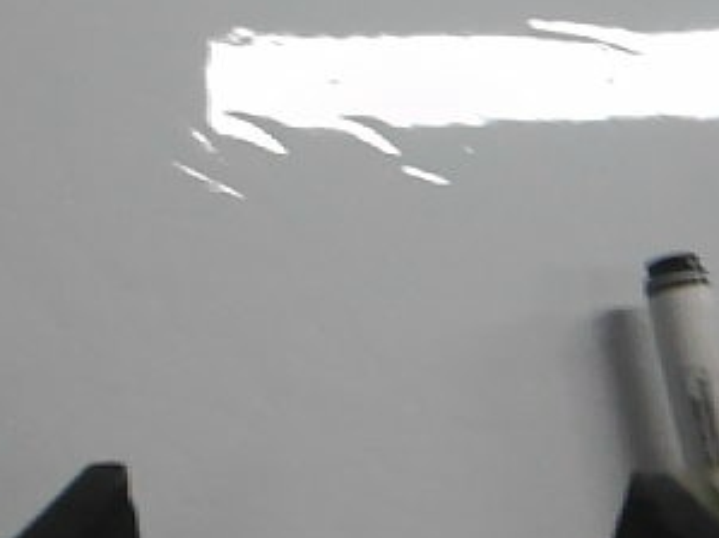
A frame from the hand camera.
- the surface at [18, 116] depth: 29 cm
- viewer distance to the surface at [672, 130]: 32 cm
- the surface at [224, 378] distance from the surface at [393, 241]: 5 cm
- sensor-to-surface at [393, 241] distance: 30 cm
- the surface at [313, 474] depth from viewpoint: 28 cm
- the surface at [224, 378] camera depth: 28 cm
- camera range to the surface at [263, 419]: 28 cm
- the surface at [417, 433] depth (from camera): 29 cm
